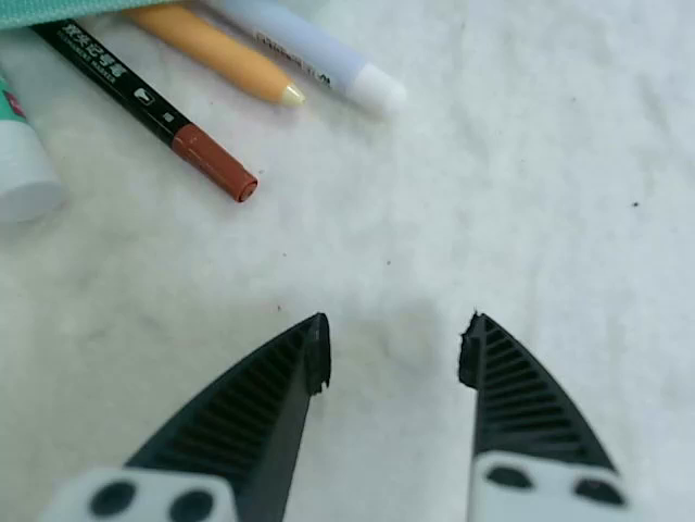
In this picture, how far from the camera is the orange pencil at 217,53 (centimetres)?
16.3 cm
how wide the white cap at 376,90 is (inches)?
0.7 in
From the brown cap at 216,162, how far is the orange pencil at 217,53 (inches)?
1.5 in
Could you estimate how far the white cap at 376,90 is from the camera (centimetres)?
16.0 cm
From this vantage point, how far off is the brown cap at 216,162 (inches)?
6.0 in
